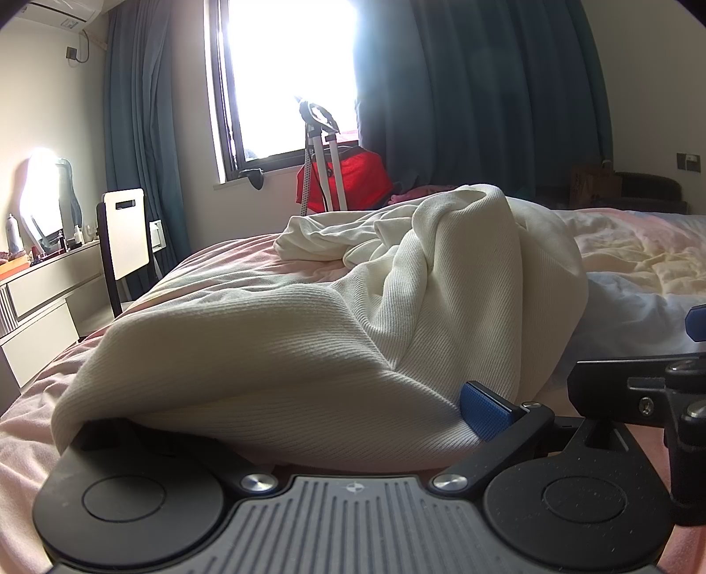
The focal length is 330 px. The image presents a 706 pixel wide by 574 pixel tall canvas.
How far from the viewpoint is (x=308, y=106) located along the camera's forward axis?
1.026 meters

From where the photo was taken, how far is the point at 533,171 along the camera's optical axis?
1.492m

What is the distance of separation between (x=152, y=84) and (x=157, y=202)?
0.759 m

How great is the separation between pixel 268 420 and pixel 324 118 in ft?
4.599

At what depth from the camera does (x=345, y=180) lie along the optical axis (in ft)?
4.360

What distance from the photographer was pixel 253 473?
64 millimetres

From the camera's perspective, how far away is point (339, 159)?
131.9cm

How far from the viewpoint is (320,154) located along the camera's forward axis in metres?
1.106

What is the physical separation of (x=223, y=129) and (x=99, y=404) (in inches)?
80.50

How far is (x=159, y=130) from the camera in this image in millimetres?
1458

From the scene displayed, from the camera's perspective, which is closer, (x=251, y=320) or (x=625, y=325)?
(x=251, y=320)

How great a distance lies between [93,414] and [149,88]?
2147 mm

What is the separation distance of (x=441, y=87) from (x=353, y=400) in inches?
70.57

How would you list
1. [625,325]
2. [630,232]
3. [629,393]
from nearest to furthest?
[629,393], [625,325], [630,232]

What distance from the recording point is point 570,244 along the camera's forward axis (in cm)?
23.6

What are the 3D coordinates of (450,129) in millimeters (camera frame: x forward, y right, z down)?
(1474, 487, -925)

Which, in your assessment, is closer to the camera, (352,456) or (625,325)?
(352,456)

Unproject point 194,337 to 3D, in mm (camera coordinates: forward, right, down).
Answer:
(76, -41, 7)

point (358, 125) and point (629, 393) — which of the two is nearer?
point (629, 393)

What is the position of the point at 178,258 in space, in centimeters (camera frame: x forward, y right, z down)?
(175.1, -106.7, -29.6)

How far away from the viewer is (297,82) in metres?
1.550

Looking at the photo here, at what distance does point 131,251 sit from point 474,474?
154.3 cm

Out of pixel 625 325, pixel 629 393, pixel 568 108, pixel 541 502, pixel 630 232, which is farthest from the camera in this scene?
pixel 568 108
